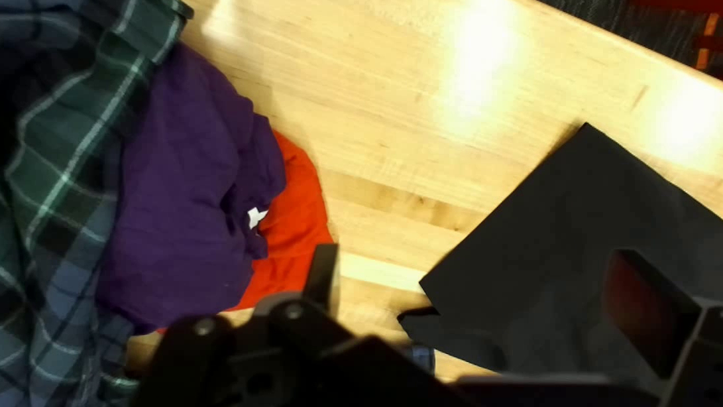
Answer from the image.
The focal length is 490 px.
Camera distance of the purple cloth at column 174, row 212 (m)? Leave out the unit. 0.317
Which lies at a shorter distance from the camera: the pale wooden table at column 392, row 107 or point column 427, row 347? pale wooden table at column 392, row 107
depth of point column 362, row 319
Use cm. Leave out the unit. 50.6
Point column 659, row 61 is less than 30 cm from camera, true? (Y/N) N
